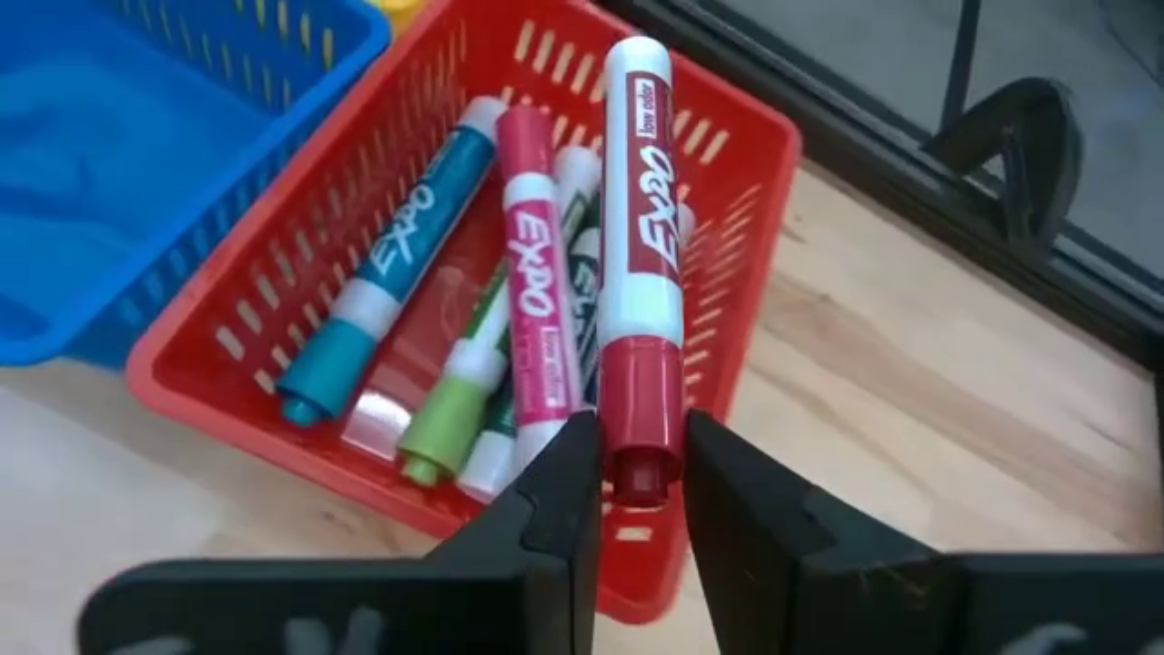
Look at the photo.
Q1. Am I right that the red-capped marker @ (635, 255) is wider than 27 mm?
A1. No

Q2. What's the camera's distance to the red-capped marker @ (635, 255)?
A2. Roughly 11.6 cm

